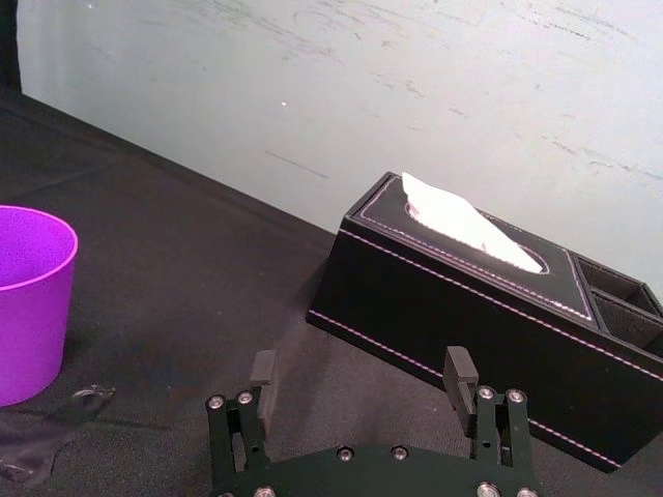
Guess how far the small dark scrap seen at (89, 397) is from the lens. About 0.212 meters.
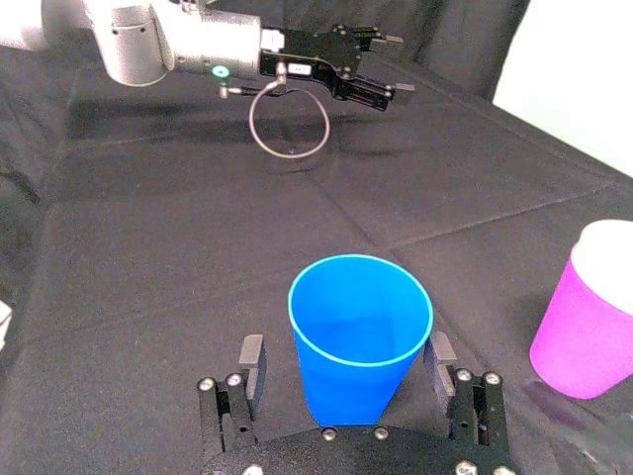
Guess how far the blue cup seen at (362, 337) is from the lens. About 0.222 meters.
